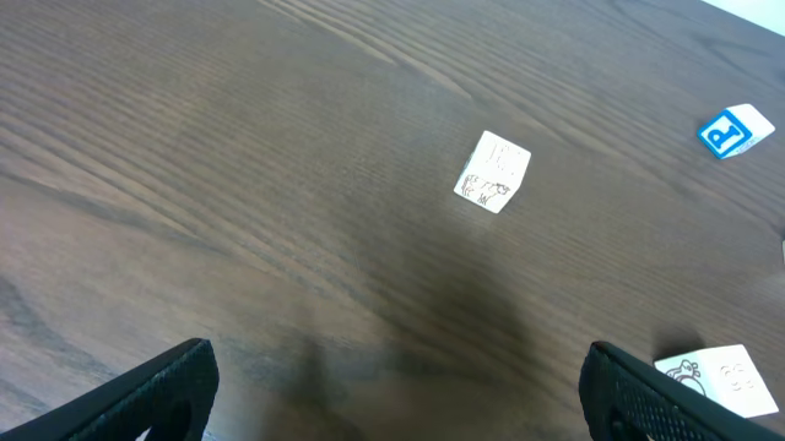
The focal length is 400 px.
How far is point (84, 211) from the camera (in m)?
0.19
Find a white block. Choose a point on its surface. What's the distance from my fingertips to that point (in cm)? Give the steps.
Where the fingertips would meet: pixel (391, 361), depth ≈ 9.5 cm
White block: pixel (493, 172), depth ≈ 21.7 cm
Forward = object depth - fingertip depth = 21.7 - 9.5 = 12.2 cm
Right of the fingertips ≈ 5.4 cm
Down from the fingertips ≈ -6.0 cm
Total distance = sqrt(forward^2 + right^2 + down^2) = sqrt(12.2^2 + 5.4^2 + (-6.0)^2) = 14.6 cm
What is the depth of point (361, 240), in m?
0.21
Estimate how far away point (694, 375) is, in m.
0.19
